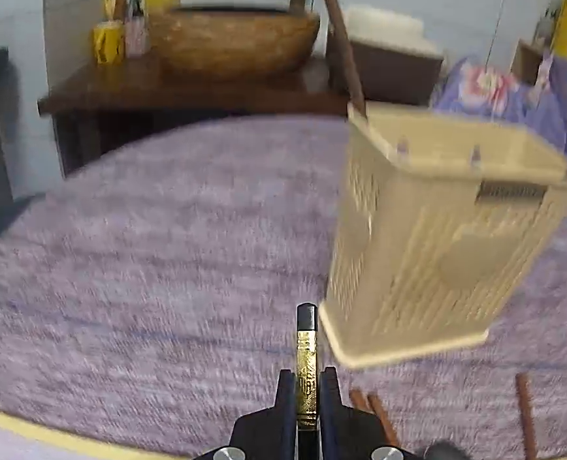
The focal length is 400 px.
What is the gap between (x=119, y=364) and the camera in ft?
0.800

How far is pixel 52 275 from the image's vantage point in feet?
0.992

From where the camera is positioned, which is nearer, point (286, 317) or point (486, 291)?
point (486, 291)

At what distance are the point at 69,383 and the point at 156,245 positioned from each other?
0.151m

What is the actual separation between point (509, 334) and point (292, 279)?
192 millimetres

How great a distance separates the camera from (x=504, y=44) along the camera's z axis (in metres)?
1.096

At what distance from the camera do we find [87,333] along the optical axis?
261 mm

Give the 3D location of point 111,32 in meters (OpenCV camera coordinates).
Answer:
(-0.449, -0.524, 0.888)

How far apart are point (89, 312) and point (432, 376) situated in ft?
0.849

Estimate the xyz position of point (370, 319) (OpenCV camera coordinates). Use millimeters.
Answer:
(52, 53, 233)

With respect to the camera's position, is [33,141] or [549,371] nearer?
[549,371]

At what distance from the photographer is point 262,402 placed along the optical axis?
234mm

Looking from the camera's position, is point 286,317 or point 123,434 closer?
point 123,434

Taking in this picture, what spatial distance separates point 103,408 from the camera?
216mm

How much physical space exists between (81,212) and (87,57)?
766mm

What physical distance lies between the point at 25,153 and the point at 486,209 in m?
0.996

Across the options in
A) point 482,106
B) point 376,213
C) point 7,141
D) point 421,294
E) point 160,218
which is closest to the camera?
point 376,213

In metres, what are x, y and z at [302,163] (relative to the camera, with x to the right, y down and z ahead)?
(0.022, -0.083, 0.492)

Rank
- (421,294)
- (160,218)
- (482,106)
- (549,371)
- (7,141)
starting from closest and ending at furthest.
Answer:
(421,294) < (549,371) < (160,218) < (482,106) < (7,141)

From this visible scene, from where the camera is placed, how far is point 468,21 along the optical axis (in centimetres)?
105.9

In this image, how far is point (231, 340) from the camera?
0.270m

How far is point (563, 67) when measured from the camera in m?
0.877

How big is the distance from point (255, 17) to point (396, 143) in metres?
0.588
